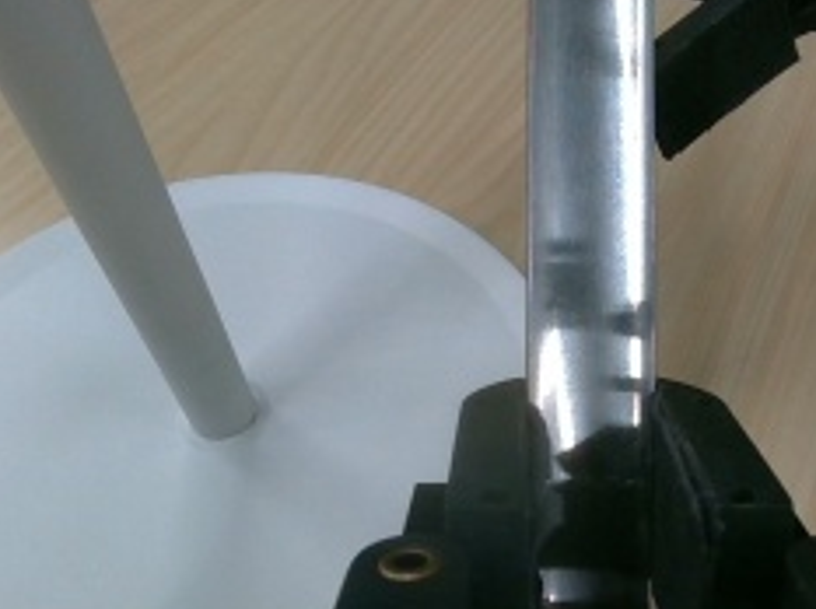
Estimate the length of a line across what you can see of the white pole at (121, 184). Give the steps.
Physical size ≈ 1.8 cm
Edge pixels: (74, 212), (156, 165)
Size in pixels = √((156 − 74)² + (212 − 165)²) = 95 px
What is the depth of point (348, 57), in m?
0.346
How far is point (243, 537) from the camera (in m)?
0.203
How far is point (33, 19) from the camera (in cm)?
11.7
